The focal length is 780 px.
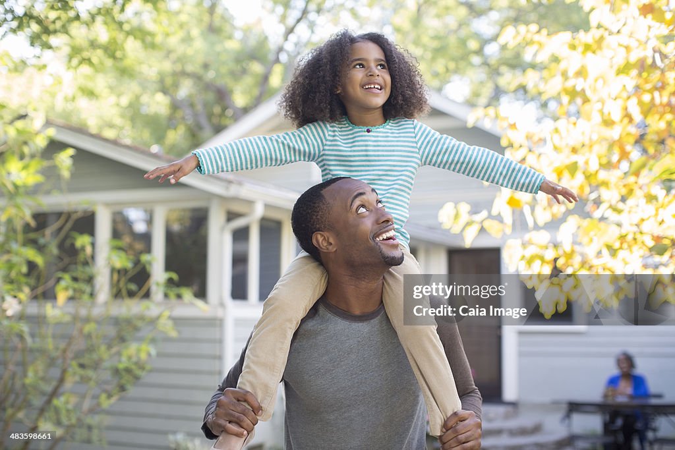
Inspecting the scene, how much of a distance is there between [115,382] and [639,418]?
5.97m

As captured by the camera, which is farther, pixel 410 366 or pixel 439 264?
pixel 439 264

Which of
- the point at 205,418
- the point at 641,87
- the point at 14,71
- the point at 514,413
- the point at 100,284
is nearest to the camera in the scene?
the point at 205,418

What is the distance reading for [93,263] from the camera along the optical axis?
889cm

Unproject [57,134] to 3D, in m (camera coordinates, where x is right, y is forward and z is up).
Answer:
(-3.24, 8.96, 1.04)

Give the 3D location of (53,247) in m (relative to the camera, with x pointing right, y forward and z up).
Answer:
(-2.70, 7.38, -0.21)

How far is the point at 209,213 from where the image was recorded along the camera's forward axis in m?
8.55

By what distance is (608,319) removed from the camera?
3566 mm

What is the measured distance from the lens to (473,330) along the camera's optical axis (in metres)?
11.5

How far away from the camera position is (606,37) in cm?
350

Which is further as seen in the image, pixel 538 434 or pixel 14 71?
pixel 538 434

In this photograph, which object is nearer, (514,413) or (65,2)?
(65,2)

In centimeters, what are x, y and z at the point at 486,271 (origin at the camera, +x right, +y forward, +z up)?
(224, 1162, -69)

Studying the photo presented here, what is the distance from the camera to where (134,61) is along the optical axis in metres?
7.95

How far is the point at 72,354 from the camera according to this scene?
26.6ft

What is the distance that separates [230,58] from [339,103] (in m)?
17.4

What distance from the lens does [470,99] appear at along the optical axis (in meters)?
21.0

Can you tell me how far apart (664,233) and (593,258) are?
1.69 feet

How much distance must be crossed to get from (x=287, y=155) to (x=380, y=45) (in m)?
0.50

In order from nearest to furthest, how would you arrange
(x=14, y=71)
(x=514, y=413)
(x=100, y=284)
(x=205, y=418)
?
1. (x=205, y=418)
2. (x=14, y=71)
3. (x=100, y=284)
4. (x=514, y=413)

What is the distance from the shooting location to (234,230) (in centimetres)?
873

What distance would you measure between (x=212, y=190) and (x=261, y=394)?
6041mm

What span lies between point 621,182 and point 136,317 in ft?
19.8
